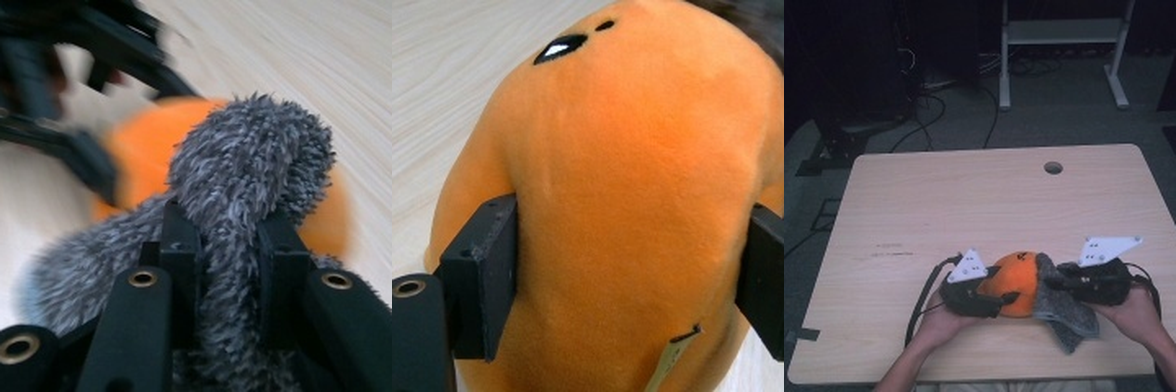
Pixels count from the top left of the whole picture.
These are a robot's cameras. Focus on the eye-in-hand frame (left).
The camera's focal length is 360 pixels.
### From this vantage point, how far off is the orange toy at (142, 147)? Answer in m. A rough figure will do. Tell me briefly.
Somewhere near 0.14 meters.

### So how much further back is the spot at (359, 54) than the spot at (234, 232), then? Answer in m. A rough figure will do. Tell me briefly.
It's 0.29 meters farther away.

### Find the difference in distance from the camera, the spot at (156, 41) versus the spot at (151, 133). Answer in m. A rough figure will do. Tell me briefly.
My estimate is 0.05 meters.

### does the spot at (193, 332) sit further than 0.04 meters away from the lens
Write 1 for yes and 0 for no.
1

### Distance of the spot at (185, 64) from the lens? Answer in m. A rough figure will do. Tell me briefly.
Its depth is about 0.36 meters.

### From the camera, how far is the spot at (74, 265)? Answer in m. A rough figure will do. Tell me briefly.
Somewhere near 0.09 meters.

### Give the 3D distance separating the spot at (193, 332) and the orange toy at (142, 147). Answer in m. A rough figure will do. Tell me briefly.
I get 0.08 meters.

